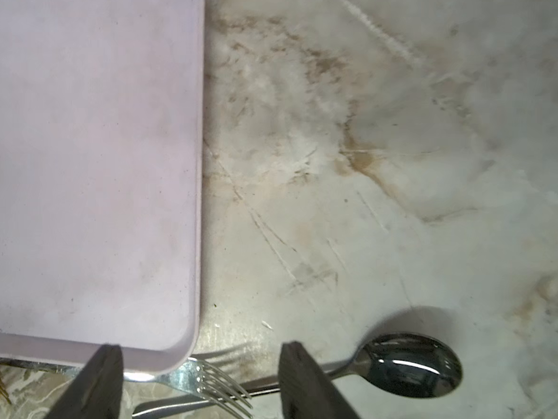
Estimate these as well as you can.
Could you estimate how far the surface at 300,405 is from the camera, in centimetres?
Around 8.5 cm.
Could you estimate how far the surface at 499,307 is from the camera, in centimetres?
Around 23.5 cm.
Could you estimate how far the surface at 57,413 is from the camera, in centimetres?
Around 6.2 cm.
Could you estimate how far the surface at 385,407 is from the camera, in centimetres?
Around 23.9 cm.
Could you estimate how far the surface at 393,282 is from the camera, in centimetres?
Around 22.8 cm.
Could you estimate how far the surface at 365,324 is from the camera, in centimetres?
Around 23.0 cm.
